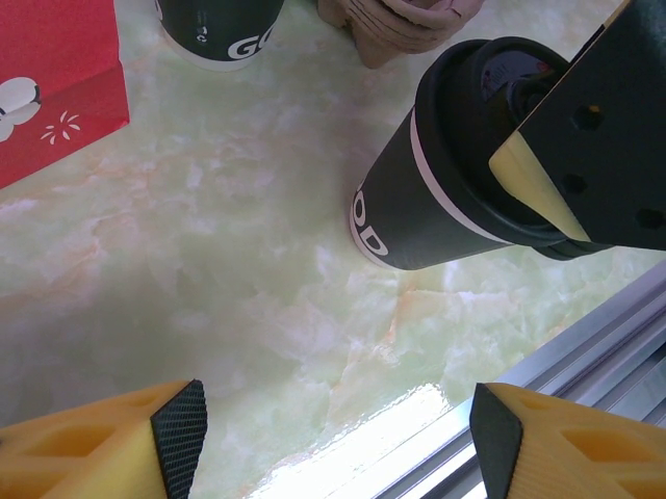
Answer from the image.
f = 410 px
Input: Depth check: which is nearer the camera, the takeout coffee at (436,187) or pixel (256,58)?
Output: The takeout coffee at (436,187).
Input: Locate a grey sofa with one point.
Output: I can't tell, because I don't see any grey sofa.
